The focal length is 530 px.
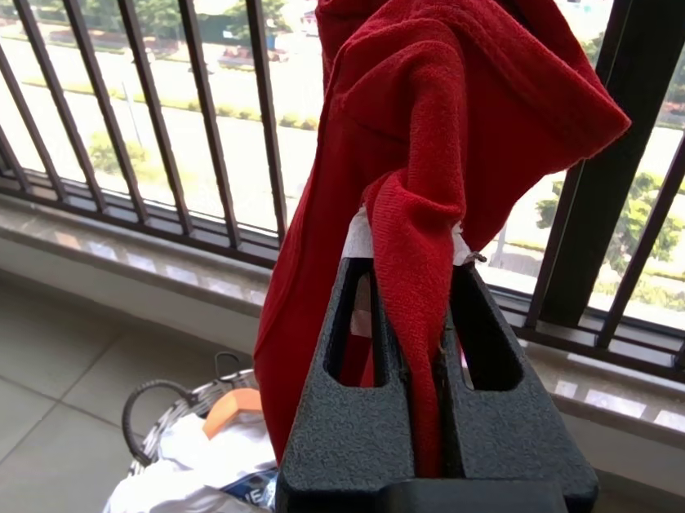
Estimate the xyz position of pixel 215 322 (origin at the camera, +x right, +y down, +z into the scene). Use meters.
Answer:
(-0.289, 0.151, 1.218)

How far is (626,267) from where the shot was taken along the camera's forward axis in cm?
91.0

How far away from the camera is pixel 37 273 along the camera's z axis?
1447 mm

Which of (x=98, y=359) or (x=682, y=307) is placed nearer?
(x=682, y=307)

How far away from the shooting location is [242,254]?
46.65 inches

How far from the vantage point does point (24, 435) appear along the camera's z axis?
4.190 feet

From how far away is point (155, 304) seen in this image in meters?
1.293

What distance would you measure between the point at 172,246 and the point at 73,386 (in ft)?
1.526

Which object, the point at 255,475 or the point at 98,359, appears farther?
the point at 98,359

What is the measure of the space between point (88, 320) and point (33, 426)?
1.079 ft

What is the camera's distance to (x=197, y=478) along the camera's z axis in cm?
75.3

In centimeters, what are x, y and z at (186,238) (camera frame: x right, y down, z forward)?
(-36.6, -4.2, 124.7)

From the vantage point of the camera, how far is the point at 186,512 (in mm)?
712

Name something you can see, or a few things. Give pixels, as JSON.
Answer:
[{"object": "garment", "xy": [437, 113]}]

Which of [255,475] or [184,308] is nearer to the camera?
[255,475]

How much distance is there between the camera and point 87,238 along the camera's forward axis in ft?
4.375

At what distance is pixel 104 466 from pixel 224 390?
0.541m

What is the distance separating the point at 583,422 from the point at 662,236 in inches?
14.01
